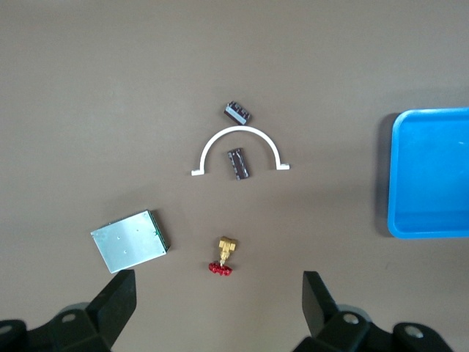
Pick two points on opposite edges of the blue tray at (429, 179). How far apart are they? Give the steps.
Real size ≈ 26.0 cm
Opposite edges: (428, 109), (428, 237)
Apparent size = 237 − 109 = 128 px
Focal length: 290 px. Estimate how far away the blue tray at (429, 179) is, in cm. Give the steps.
Distance from the camera = focal length × real size / apparent size = 290 × 26.0 / 128 = 58.9 cm
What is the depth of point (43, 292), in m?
0.644
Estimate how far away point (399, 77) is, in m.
0.566
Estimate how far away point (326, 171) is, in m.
0.597
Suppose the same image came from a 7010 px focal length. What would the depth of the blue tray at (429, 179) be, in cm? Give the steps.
Distance from the camera = focal length × real size / apparent size = 7010 × 26.0 / 128 = 1423.9 cm
